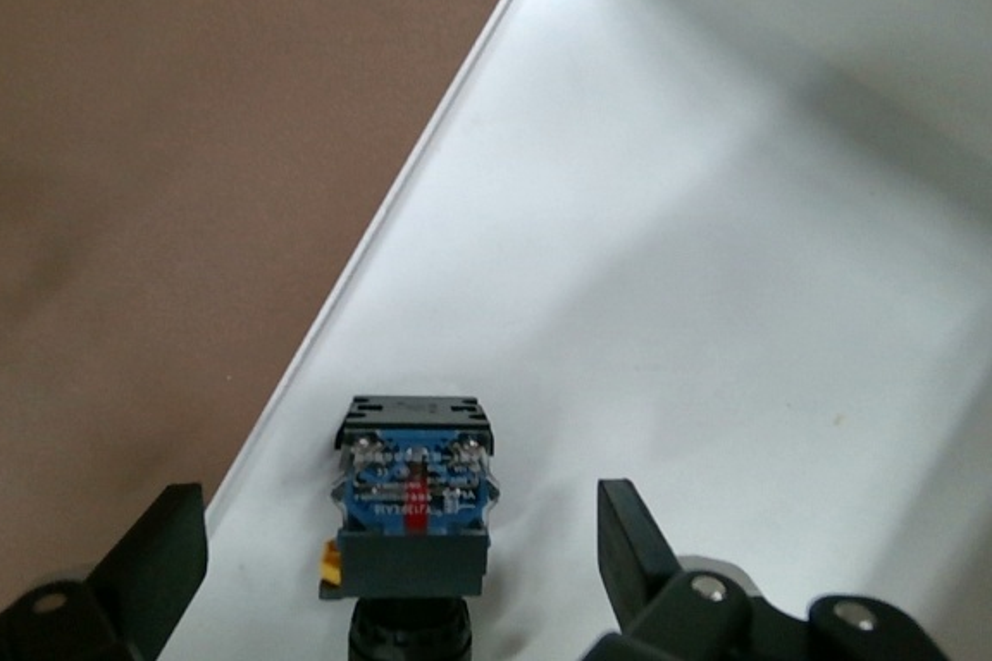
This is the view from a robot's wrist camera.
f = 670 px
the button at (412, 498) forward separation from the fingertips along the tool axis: 0.6 cm
